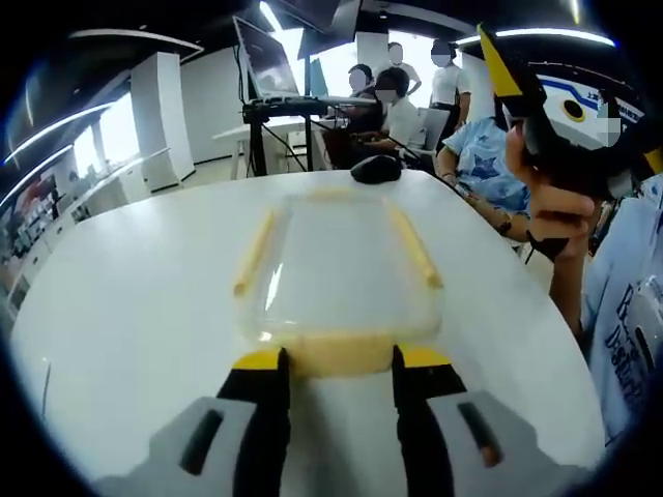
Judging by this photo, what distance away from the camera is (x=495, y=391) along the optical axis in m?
0.085

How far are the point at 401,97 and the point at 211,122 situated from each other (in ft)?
11.691

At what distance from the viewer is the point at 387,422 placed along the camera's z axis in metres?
0.085

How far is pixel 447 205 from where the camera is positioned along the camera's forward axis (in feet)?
0.898

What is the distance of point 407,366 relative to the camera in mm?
84

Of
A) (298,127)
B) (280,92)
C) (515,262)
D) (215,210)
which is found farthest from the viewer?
(298,127)

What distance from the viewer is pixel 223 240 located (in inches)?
8.61

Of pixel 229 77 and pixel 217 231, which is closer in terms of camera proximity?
pixel 217 231

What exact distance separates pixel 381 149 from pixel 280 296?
4.791ft

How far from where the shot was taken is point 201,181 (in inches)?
105.93

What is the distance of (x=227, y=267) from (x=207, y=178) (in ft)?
11.005

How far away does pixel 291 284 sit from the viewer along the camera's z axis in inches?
6.41

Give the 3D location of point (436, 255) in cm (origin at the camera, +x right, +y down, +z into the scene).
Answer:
(9.4, 0.7, 19.0)

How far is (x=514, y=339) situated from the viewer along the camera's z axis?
0.111m

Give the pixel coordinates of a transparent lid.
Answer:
(337, 273)

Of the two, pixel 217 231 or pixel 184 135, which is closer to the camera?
pixel 217 231

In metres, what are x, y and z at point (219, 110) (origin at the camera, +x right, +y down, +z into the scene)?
(-2.162, -2.540, 3.000)

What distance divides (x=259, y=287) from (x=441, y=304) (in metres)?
0.141
